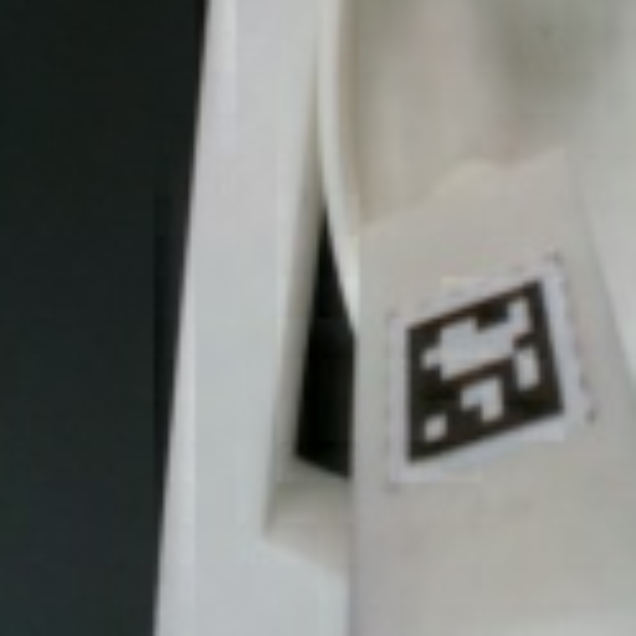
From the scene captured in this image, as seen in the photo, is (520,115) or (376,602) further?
(520,115)

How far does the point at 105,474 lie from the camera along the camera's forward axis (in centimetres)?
19.8

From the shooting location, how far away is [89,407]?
197 millimetres

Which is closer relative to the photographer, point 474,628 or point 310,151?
point 474,628

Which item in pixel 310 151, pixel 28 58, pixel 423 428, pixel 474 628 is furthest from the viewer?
pixel 28 58

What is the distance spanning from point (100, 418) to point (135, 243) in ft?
0.086

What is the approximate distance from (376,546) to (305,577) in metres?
0.065

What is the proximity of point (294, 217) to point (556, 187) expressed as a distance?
49mm

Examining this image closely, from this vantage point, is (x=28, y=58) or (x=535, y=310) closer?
(x=535, y=310)

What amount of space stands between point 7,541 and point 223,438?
0.252 ft

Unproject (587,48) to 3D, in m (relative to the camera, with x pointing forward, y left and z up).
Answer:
(0.160, -0.053, 0.030)

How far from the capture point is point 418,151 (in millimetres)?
168

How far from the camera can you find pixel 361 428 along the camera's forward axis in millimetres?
111

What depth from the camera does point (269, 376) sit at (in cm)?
15.6

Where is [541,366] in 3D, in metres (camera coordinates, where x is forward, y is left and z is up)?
(0.105, -0.029, -0.004)

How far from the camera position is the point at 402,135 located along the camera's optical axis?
168 mm

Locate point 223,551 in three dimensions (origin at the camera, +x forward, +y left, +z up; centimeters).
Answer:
(16.3, 1.9, -2.6)

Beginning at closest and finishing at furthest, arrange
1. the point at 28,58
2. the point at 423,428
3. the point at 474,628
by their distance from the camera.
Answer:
the point at 474,628
the point at 423,428
the point at 28,58

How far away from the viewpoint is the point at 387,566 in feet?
0.311

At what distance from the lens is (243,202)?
153 millimetres

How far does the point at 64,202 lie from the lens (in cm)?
19.2

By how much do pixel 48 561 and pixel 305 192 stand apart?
94mm
